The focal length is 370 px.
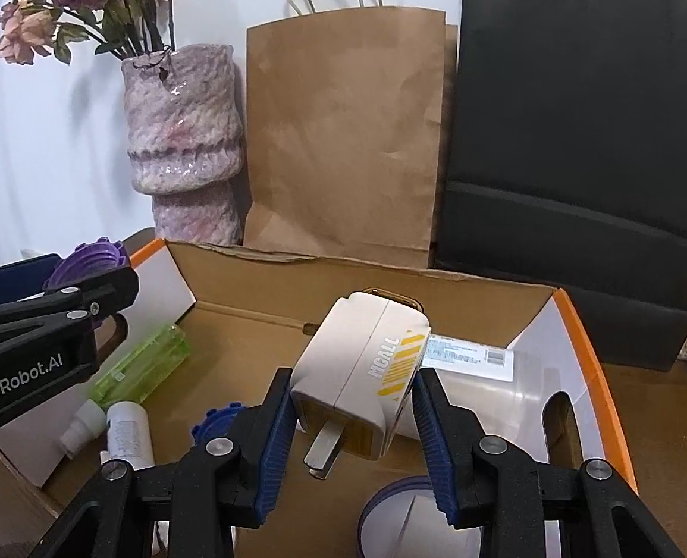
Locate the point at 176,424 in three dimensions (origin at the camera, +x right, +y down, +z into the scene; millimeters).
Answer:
(-110, 95, 209)

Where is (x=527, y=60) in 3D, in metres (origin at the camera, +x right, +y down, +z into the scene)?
(0.121, -0.146, 0.188)

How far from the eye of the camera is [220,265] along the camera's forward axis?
11.46 inches

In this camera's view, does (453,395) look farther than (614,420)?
Yes

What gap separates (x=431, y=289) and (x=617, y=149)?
173 mm

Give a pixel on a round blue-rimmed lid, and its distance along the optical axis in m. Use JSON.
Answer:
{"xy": [416, 538], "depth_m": 0.144}

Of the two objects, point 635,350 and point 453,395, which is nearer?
point 453,395

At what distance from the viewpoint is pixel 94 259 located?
0.530 feet

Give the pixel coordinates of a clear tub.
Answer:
(481,389)

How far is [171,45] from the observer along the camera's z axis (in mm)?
253

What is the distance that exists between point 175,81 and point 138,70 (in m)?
0.043

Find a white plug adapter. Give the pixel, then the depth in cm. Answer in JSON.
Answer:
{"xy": [362, 354], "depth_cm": 10.6}

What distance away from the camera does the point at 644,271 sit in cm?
21.4

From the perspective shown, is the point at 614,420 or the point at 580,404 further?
the point at 580,404

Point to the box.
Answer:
[362, 285]

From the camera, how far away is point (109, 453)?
160mm

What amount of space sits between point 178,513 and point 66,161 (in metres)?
0.771

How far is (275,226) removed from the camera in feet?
1.224

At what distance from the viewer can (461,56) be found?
0.668 feet

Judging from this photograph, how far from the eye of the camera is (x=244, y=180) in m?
0.399
